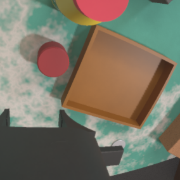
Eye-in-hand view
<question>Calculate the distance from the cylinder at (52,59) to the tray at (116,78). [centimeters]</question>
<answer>I get 9 centimeters.</answer>
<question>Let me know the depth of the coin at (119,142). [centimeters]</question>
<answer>Somewhere near 32 centimeters.</answer>
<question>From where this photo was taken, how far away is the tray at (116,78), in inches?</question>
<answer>About 10 inches.</answer>
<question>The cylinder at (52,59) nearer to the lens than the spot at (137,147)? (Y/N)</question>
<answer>Y</answer>
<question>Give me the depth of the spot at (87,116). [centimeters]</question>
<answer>Estimated at 29 centimeters.</answer>
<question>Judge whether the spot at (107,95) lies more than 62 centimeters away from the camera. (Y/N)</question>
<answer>N</answer>
